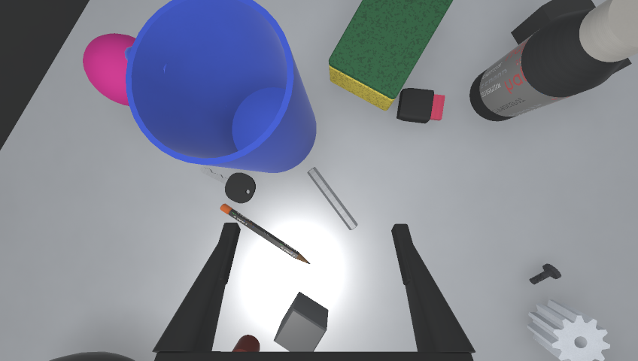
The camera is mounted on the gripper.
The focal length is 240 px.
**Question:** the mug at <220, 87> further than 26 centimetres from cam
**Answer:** no

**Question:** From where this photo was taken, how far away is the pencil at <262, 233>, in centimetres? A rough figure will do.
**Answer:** about 21 centimetres

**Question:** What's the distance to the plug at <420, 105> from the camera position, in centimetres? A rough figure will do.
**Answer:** about 20 centimetres

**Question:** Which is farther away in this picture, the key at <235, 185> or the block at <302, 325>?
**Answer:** the key

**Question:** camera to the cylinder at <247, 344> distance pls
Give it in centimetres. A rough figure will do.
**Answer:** about 21 centimetres

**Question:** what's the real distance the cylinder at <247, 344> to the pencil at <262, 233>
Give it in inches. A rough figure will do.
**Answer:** about 4 inches

